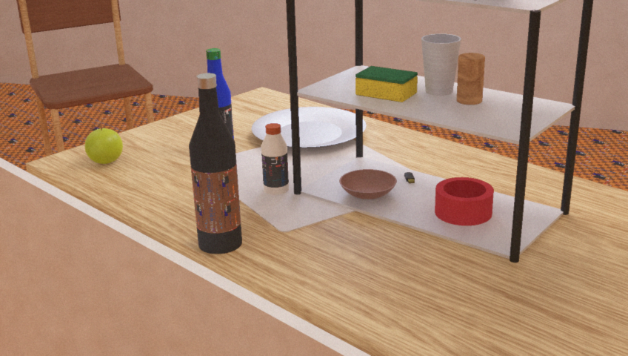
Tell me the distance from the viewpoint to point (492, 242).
~4.4 feet
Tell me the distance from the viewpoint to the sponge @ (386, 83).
~4.6 feet
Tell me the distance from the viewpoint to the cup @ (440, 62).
~4.6 feet
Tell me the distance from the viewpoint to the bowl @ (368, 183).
~5.2 feet
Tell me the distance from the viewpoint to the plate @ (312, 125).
~6.2 feet
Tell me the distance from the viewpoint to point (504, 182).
~5.2 feet
